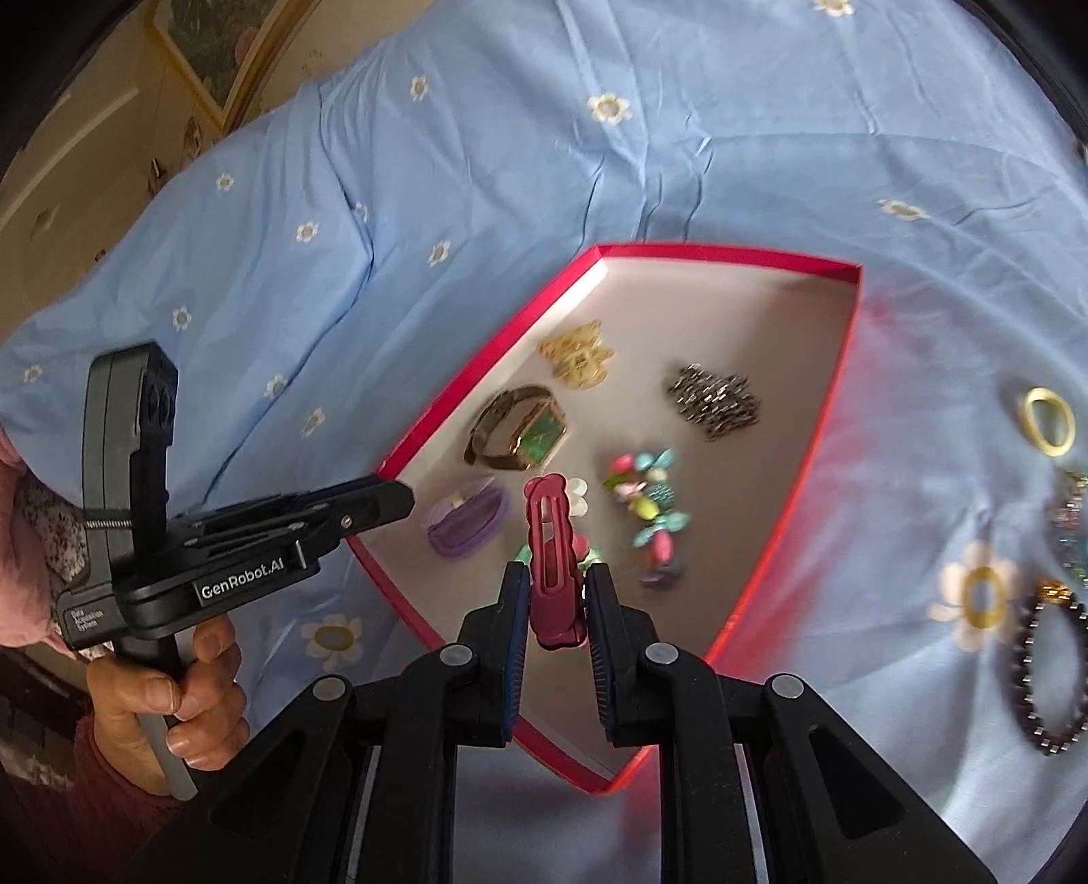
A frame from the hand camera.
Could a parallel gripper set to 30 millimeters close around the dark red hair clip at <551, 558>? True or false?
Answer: True
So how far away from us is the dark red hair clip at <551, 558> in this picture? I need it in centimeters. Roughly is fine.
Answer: 12 centimeters
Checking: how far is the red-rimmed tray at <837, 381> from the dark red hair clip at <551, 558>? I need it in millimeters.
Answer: 135 millimeters
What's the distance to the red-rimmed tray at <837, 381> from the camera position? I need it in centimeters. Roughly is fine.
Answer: 14 centimeters
